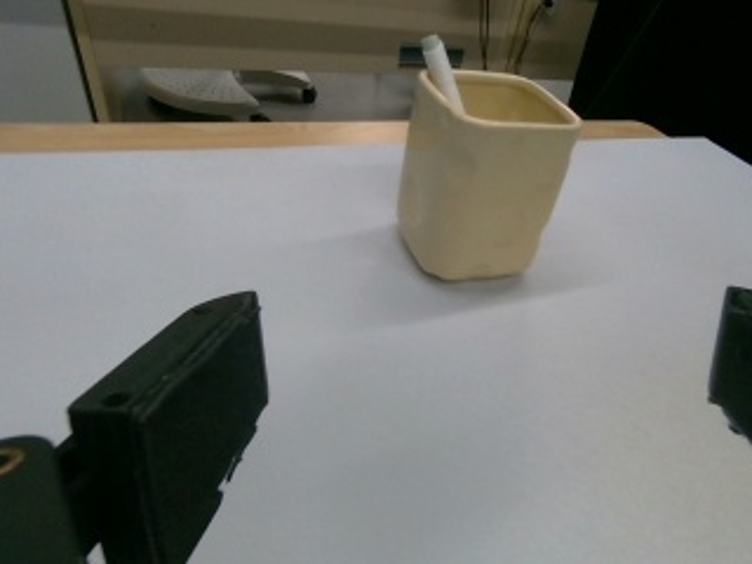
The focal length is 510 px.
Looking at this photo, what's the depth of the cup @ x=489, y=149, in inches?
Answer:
around 10.3 in
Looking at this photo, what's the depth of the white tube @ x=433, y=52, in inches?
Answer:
around 11.5 in
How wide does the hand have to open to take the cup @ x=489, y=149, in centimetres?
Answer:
around 9.3 cm
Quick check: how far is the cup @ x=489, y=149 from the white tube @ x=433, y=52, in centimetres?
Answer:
around 7.6 cm
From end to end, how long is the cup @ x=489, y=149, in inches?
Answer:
around 5.2 in
